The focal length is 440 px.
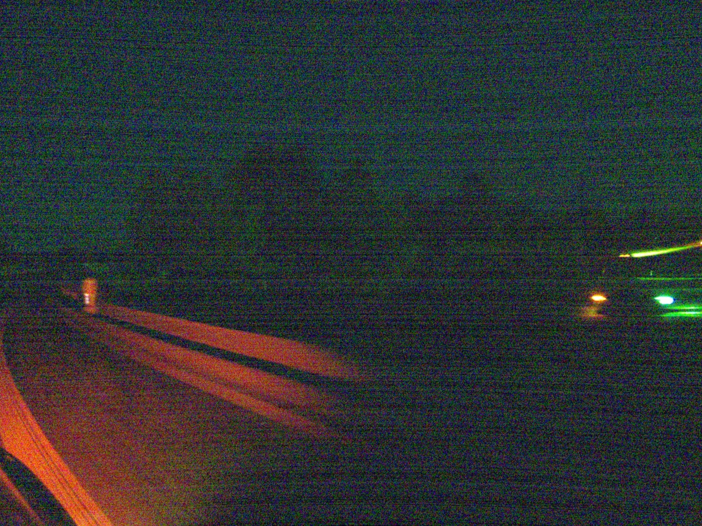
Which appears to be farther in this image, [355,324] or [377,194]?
[377,194]

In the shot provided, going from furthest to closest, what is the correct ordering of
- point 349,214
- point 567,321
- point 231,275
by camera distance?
point 349,214
point 231,275
point 567,321

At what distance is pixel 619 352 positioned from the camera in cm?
1654

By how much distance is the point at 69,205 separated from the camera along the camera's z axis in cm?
702

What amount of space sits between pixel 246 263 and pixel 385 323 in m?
19.5

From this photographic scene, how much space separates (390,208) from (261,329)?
36.4 feet

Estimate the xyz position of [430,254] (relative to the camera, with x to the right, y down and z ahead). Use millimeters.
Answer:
(4034, -391, 22071)

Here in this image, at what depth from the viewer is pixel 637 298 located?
28736 mm

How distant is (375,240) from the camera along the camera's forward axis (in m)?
26.6

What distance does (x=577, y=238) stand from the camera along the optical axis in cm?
6315

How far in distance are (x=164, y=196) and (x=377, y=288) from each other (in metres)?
16.8

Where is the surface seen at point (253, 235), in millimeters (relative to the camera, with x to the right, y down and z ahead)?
(-4112, -1158, 18812)

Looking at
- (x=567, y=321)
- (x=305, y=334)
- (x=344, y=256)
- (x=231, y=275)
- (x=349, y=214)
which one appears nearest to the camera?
(x=567, y=321)

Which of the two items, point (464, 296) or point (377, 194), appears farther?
point (377, 194)

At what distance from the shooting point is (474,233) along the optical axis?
224 feet

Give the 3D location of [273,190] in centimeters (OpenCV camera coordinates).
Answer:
(-495, -453, 2817)

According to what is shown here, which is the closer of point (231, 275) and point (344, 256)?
point (231, 275)

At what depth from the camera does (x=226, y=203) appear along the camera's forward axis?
18.5m

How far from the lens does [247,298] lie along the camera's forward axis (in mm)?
38440

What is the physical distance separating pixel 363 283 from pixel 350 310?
306 inches

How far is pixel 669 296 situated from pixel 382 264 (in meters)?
23.8

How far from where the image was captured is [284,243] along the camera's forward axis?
1325 inches

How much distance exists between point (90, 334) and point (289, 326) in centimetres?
1721
